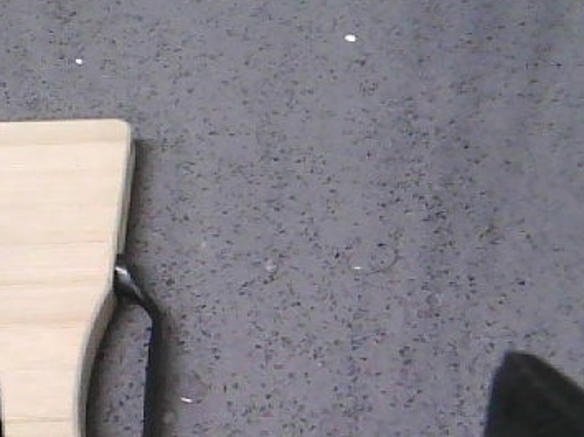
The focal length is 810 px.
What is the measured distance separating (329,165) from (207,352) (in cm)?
11.7

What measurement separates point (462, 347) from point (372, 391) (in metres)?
0.04

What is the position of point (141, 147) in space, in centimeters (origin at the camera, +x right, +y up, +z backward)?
(-7.6, 3.6, -40.0)

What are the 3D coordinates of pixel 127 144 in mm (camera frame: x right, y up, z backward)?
(-77, 35, -375)

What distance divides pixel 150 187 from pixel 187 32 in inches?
4.89

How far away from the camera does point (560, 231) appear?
0.36 metres

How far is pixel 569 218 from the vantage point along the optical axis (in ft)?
1.21

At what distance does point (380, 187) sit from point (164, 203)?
10.2 centimetres

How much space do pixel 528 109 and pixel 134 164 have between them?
0.20 m

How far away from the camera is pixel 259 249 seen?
357 millimetres

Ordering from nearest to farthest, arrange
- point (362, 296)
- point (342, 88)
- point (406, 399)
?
point (406, 399) → point (362, 296) → point (342, 88)

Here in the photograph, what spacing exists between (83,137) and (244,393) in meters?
0.15

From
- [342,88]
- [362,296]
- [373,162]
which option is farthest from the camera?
[342,88]

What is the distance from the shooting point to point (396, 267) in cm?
35.1

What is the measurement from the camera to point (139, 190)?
1.249ft

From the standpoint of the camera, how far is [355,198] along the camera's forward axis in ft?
1.24

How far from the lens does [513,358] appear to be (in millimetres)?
113

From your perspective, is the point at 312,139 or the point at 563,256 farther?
the point at 312,139

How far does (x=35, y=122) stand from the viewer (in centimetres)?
38.5

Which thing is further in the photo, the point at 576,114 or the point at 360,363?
the point at 576,114

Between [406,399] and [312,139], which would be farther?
[312,139]

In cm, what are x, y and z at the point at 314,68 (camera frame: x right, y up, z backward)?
(1.2, 8.2, -44.2)

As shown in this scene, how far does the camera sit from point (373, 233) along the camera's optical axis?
0.36 m
